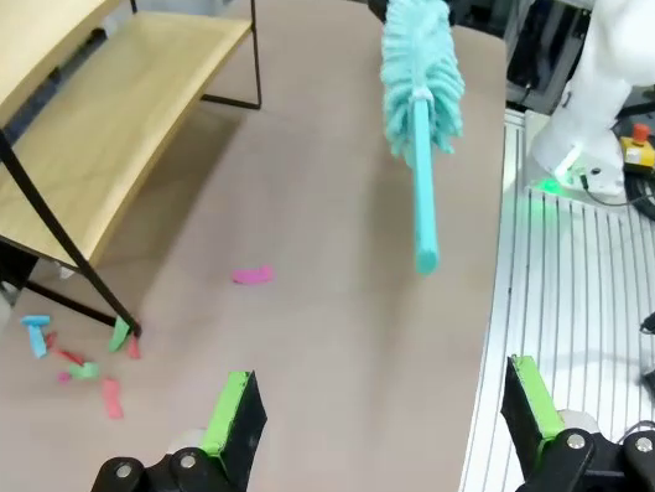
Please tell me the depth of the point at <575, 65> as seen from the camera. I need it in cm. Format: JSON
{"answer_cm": 172}
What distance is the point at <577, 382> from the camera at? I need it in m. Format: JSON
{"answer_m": 0.62}
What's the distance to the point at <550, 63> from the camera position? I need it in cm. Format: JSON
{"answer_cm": 196}
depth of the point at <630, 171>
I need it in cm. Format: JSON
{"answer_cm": 84}
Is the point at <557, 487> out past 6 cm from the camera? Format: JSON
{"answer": true}
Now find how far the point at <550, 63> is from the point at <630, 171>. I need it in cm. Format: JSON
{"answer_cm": 142}
